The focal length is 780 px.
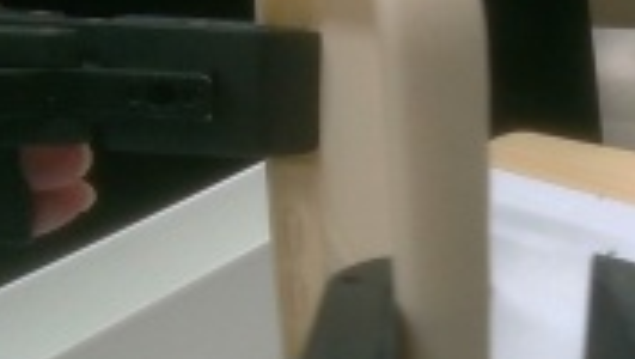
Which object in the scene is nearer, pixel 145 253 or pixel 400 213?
pixel 400 213

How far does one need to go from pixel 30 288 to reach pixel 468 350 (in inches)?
13.48

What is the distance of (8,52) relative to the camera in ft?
0.47

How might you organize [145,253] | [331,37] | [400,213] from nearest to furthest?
[400,213] → [331,37] → [145,253]

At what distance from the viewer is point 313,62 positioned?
0.469 ft

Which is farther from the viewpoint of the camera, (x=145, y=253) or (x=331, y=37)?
(x=145, y=253)

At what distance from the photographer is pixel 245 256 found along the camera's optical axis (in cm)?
33.8

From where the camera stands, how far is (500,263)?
45.1 cm

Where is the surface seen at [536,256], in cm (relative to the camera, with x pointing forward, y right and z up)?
(44.7, 13.0, -4.5)

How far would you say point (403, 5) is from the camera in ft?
0.28

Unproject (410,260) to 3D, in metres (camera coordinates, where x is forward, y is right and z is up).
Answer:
(0.090, 0.011, -0.009)

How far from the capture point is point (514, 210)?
0.51 metres

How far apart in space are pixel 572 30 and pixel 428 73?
1.43 meters

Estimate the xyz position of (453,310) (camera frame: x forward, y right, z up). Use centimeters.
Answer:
(9.0, 1.6, -1.6)

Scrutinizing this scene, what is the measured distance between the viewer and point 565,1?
1.40 meters

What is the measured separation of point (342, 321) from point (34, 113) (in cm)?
8.0

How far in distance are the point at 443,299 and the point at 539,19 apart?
53.79 inches

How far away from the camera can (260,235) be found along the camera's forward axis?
1.464 ft

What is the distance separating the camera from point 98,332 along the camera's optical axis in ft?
1.03

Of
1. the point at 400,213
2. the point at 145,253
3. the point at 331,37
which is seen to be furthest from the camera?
the point at 145,253

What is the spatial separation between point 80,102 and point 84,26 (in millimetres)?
14

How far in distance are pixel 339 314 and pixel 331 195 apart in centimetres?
6.2
